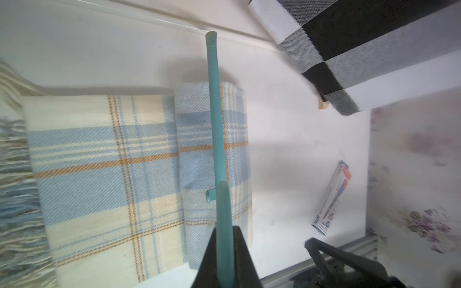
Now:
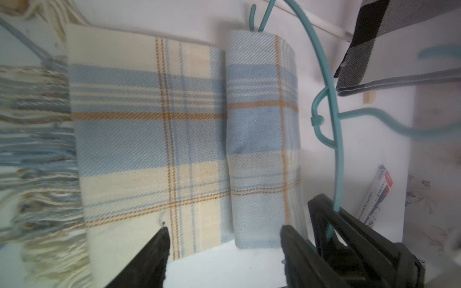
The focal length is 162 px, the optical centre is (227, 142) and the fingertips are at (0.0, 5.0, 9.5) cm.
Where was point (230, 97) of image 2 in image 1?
[179, 141]
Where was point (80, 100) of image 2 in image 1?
[41, 161]
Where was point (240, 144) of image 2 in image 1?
[189, 181]
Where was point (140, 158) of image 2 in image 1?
[101, 201]
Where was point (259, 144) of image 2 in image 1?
[205, 182]
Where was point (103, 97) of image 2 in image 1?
[62, 155]
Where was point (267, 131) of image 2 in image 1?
[212, 172]
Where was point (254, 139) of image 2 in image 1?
[201, 178]
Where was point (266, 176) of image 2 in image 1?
[211, 210]
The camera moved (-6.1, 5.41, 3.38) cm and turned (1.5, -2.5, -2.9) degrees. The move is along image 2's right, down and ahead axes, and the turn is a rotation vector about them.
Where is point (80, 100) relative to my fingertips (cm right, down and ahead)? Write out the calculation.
In image 1: (41, 161)
Lens distortion: small
With the camera's turn undone = (41, 161) rotated by (-1.5, 2.5, 2.9) degrees = (55, 155)
Shift in y = 155 - 100 = 55 px
Pixels from centre = 155 - 142 = 13 px
Depth = (focal length * move down - pixels from centre * move ahead) / shift = (162 * 5.41 - 13 * 3.38) / 55 = (876.42 - 43.94) / 55 = 832.48 / 55 = 15.1 cm
Right of the camera ~ -13.7 cm
Down from the camera ~ -3.7 cm
Offset = (right, down, depth) - fingertips = (-13.7, -3.7, 15.1) - (0.0, 5.0, 9.5) = (-13.7, -8.7, 5.6) cm
Is that point where the fingertips would close? no
